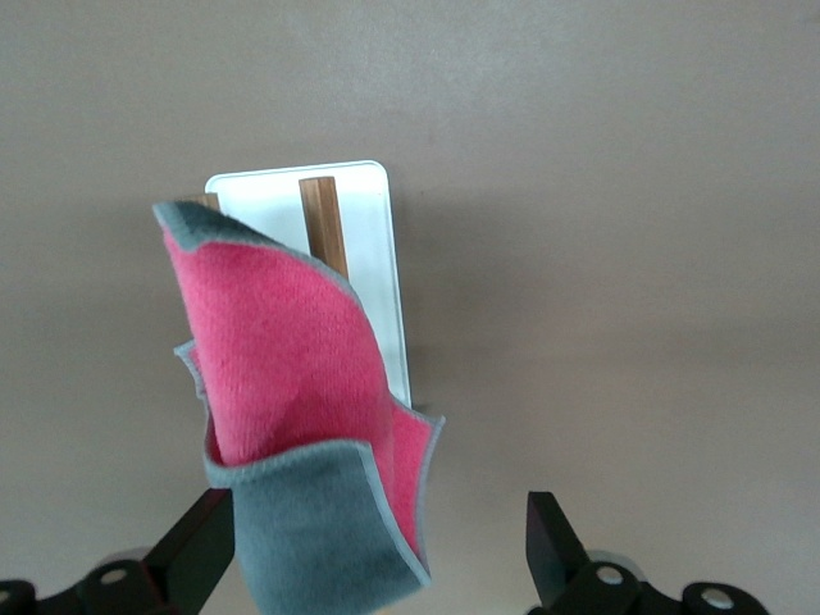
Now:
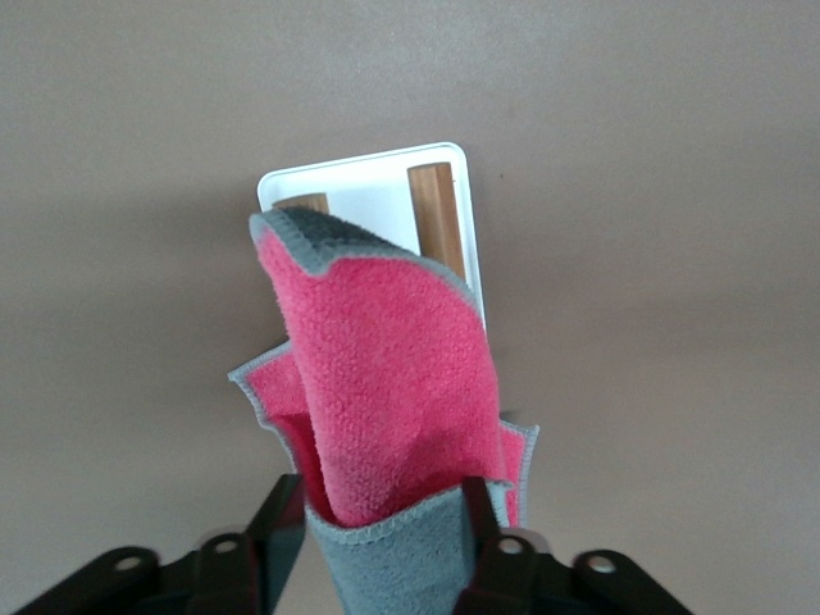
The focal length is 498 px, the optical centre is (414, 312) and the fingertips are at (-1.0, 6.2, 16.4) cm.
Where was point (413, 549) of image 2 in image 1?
[282, 492]
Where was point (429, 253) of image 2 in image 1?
[314, 249]
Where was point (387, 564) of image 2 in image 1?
[259, 502]
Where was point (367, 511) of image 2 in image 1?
[243, 454]
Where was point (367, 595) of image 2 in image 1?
[242, 527]
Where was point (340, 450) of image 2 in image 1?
[220, 400]
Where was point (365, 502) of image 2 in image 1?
[241, 445]
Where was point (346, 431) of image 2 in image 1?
[225, 384]
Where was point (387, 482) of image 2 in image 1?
[262, 432]
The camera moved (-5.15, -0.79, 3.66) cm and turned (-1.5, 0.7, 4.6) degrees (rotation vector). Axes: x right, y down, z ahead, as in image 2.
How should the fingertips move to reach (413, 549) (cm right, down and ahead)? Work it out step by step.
In image 1: (282, 492)
Lens distortion: small
With the camera's turn undone = (282, 492) rotated by (1.5, -0.7, -4.6) degrees = (291, 488)
Shift in x = 291 - 413 = -122 px
Pixels from centre = 291 - 414 = -123 px
Depth = (focal length × move right - pixels from centre × move ahead) / shift = (498 × (-5.15) - (-123) × 3.66) / (-122) = (-2564.7 - (-450.18)) / (-122) = -2114.52 / (-122) = 17.3 cm
Right of the camera = (x - centre x) × depth / focal length = (413 - 414) × 17.3 / 498 = 0.0 cm
Down from the camera = (y - centre y) × depth / focal length = (549 - 312) × 17.3 / 498 = 8.2 cm
Offset = (right, down, depth) - fingertips = (0.0, 8.2, 17.3) - (-1.0, 6.2, 16.4) = (1.0, 2.0, 0.9) cm
Would the fingertips close on that exact spot? no
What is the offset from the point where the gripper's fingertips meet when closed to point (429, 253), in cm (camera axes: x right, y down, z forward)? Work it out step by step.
In image 1: (314, 249)
Lens distortion: small
With the camera's turn undone = (314, 249) rotated by (1.5, -0.7, -4.6) degrees = (302, 244)
Shift in x = 302 - 429 = -127 px
Pixels from centre = 302 - 414 = -112 px
Depth = (focal length × move right - pixels from centre × move ahead) / shift = (498 × (-5.15) - (-112) × 3.66) / (-127) = (-2564.7 - (-409.92)) / (-127) = -2154.78 / (-127) = 17.0 cm
Right of the camera = (x - centre x) × depth / focal length = (429 - 414) × 17.0 / 498 = 0.5 cm
Down from the camera = (y - centre y) × depth / focal length = (253 - 312) × 17.0 / 498 = -2.0 cm
Offset = (right, down, depth) - fingertips = (0.5, -2.0, 17.0) - (-1.0, 6.2, 16.4) = (1.5, -8.2, 0.6) cm
Would the fingertips close on that exact spot? no
